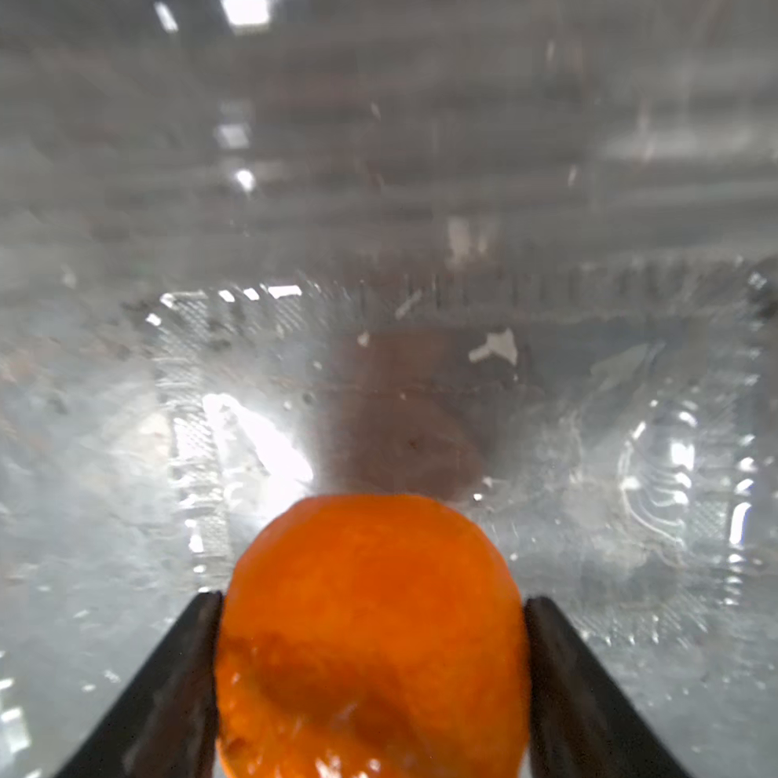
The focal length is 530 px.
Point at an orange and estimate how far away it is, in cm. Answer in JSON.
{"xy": [371, 637], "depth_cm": 7.5}
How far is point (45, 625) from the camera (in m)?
0.151
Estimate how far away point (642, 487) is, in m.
0.127
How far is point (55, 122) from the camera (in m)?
0.114
